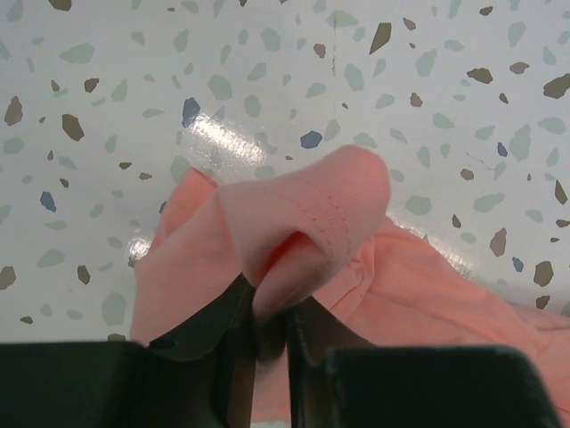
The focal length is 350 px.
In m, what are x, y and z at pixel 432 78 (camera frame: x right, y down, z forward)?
(0.104, -0.101, 0.252)

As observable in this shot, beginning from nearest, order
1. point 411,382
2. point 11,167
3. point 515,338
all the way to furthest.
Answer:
point 411,382
point 515,338
point 11,167

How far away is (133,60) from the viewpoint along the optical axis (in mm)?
247

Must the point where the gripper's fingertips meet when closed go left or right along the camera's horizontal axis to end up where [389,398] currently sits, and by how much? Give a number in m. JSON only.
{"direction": "right", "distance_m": 0.017}

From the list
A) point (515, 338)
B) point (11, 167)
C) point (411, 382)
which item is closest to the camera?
point (411, 382)

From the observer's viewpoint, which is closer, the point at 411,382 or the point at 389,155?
the point at 411,382

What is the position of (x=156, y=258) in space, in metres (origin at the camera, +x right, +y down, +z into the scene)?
(-0.084, 0.026, 0.216)

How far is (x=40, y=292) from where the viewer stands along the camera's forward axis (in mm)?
245

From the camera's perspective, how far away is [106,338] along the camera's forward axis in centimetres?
24.6

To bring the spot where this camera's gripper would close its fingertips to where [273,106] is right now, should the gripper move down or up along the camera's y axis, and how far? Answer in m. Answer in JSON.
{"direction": "up", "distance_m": 0.104}

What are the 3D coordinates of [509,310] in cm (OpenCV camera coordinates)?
(13.6, 5.8, 21.3)

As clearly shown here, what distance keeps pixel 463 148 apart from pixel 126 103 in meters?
0.25

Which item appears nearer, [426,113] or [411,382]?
[411,382]

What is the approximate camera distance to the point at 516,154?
0.830ft

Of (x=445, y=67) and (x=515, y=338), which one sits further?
(x=445, y=67)

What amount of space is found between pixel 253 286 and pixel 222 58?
0.634 feet

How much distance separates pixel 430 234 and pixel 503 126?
0.10 metres

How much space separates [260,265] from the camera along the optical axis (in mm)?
114

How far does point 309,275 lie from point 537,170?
0.767 feet

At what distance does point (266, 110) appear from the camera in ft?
0.82

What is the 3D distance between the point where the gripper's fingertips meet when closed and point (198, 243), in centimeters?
7.3

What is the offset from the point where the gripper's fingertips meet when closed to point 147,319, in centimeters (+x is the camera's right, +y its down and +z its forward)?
(-8.3, 4.1, 7.1)

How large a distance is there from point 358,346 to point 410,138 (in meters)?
0.21

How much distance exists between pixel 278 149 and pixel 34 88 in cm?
18.0

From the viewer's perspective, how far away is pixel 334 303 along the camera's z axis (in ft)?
0.72

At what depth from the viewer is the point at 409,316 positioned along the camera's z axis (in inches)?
8.37

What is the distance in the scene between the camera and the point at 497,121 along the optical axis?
25.3 centimetres
